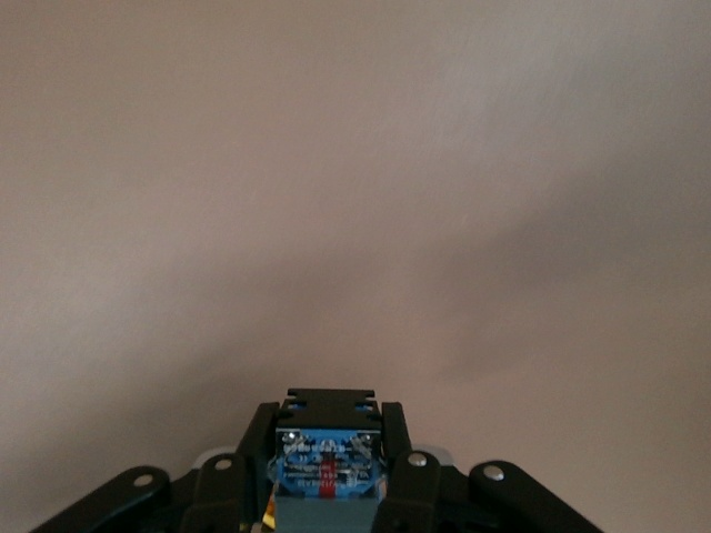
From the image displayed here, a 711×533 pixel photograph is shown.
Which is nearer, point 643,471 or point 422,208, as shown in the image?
point 422,208

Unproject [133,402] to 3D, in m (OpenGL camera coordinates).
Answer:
(-0.163, -0.097, -0.309)

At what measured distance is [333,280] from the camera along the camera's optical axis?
29.4cm

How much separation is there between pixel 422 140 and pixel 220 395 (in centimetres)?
22.6

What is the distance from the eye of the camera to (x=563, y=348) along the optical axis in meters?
0.301

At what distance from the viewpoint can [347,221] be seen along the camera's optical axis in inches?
11.30

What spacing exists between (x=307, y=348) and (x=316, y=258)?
0.210 ft

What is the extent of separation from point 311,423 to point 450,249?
0.182 m

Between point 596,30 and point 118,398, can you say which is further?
point 118,398

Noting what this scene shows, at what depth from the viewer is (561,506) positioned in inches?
3.75

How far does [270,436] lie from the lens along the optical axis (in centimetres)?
13.9

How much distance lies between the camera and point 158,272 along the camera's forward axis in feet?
0.963

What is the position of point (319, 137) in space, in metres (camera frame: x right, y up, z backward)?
(-0.025, 0.085, -0.278)

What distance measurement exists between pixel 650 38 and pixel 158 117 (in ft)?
1.036

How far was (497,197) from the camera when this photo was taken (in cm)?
28.4

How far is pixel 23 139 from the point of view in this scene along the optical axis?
0.280 m

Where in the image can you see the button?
(324, 475)
